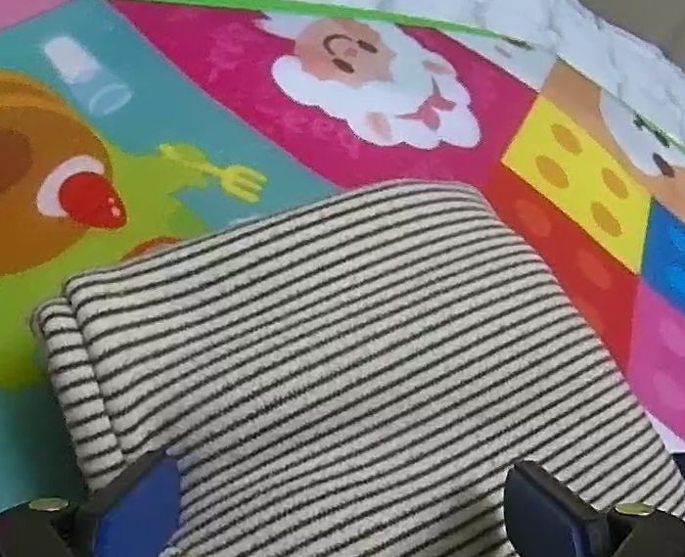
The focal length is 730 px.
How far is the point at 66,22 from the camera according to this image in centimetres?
26.7

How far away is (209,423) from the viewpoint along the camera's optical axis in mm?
156

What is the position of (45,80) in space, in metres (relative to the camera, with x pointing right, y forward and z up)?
(-0.108, 0.245, 0.073)

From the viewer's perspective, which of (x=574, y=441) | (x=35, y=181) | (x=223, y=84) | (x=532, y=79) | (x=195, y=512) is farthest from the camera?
(x=532, y=79)

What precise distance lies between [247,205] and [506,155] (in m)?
0.162

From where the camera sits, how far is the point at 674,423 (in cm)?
29.7

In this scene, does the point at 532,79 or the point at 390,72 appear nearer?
the point at 390,72

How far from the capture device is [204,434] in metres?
0.155

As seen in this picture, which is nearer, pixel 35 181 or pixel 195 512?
pixel 195 512

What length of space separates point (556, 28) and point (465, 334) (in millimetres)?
466

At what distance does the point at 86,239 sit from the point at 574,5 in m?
0.555

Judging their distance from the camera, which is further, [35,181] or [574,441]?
[35,181]

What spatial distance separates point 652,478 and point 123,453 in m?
0.133

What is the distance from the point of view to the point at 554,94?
43.6cm

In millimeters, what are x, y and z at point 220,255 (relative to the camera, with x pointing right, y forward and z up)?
(-30, 179, 6)

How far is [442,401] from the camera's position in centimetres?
16.9

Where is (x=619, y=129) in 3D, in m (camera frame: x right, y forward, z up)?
(0.186, 0.458, 0.101)

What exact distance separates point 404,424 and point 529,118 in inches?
11.16

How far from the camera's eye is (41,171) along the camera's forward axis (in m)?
0.223

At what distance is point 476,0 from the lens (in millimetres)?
527

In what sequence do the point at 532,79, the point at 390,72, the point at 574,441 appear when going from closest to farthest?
the point at 574,441 → the point at 390,72 → the point at 532,79

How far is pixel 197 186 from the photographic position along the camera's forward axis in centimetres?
25.8

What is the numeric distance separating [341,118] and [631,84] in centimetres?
35.5
